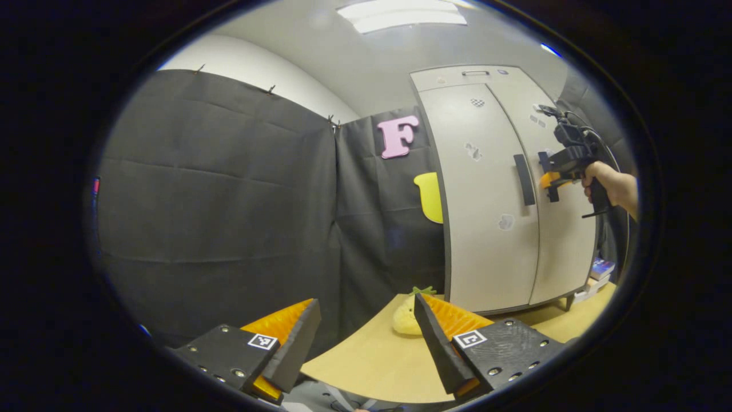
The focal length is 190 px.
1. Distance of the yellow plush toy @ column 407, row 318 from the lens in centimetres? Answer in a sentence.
The picture puts the yellow plush toy @ column 407, row 318 at a depth of 55.0cm.
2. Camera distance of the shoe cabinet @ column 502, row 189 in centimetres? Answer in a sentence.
The z-distance from the camera to the shoe cabinet @ column 502, row 189 is 39.2cm.
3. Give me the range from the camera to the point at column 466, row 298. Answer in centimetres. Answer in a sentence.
The point at column 466, row 298 sits 42.3cm from the camera.
